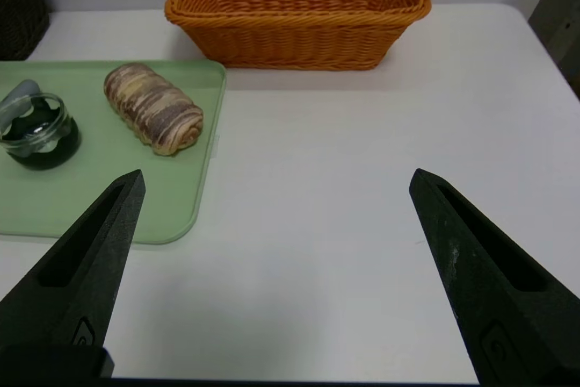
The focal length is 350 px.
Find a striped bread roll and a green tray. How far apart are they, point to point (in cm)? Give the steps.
Striped bread roll: pixel (158, 110), depth ≈ 36.3 cm
Green tray: pixel (8, 199), depth ≈ 36.0 cm
Gap across the image ≈ 18.2 cm
Depth gap = 36.3 - 36.0 = 0.3 cm
Distance = √(gap across the image² + depth gap²) = √(18.2² + 0.3²) = 18.2 cm
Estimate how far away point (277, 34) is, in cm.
39.4
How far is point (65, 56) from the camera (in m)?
0.52
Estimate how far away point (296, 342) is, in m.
0.26
